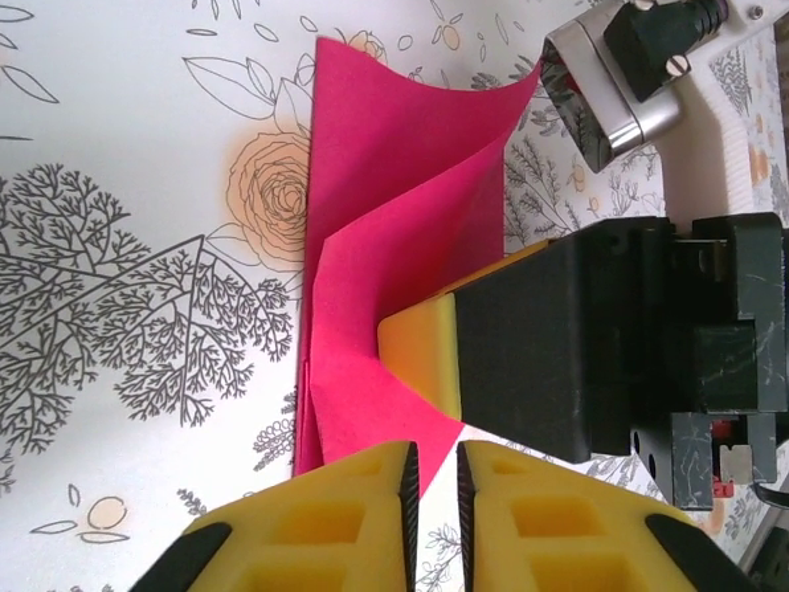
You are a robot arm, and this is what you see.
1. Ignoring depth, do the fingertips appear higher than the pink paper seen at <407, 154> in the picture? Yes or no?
No
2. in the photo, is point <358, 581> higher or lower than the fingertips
Lower
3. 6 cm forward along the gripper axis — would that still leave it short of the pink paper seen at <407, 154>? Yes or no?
Yes
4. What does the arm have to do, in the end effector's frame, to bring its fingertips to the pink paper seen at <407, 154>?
Left 1.0 cm / up 3.1 cm / forward 11.3 cm
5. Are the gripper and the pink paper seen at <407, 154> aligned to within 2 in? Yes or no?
Yes
